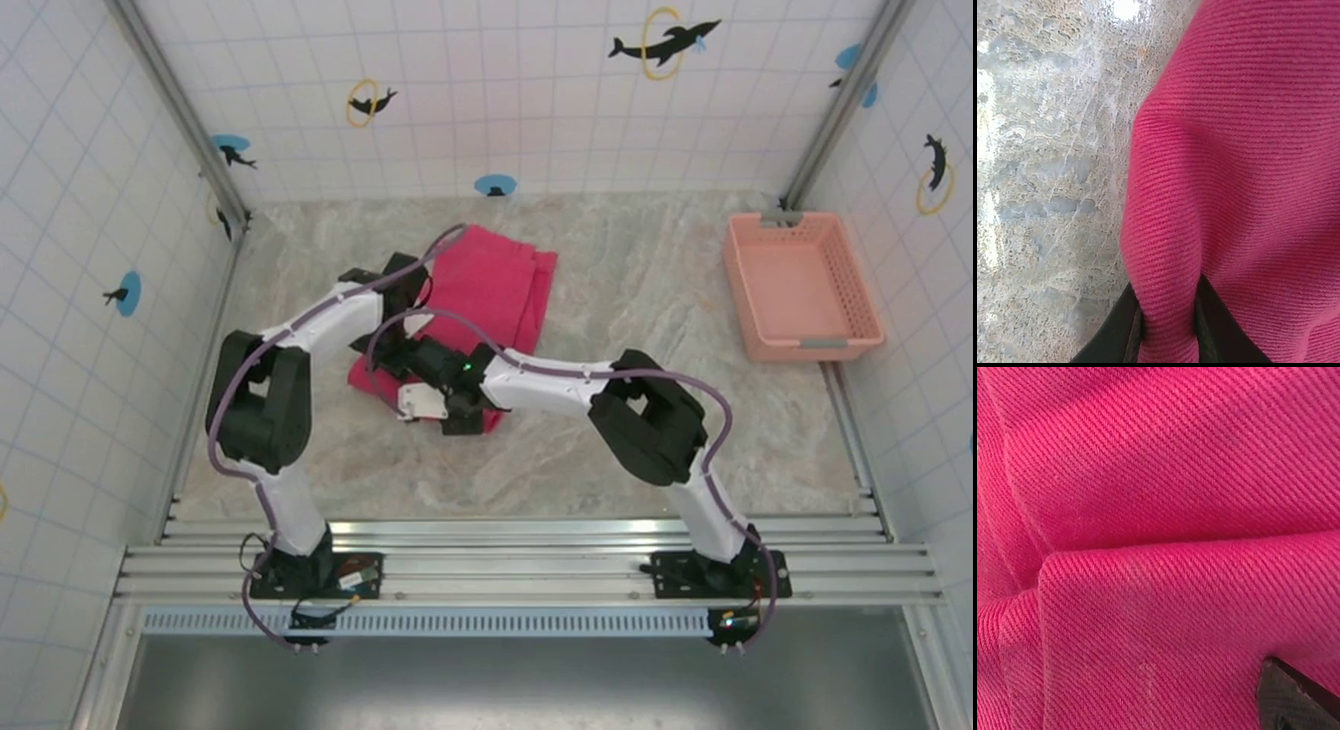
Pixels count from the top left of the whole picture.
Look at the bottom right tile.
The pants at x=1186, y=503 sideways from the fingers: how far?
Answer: 1.8 centimetres to the right
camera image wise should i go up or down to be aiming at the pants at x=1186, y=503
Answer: up
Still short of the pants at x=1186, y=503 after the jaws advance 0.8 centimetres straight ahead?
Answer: yep
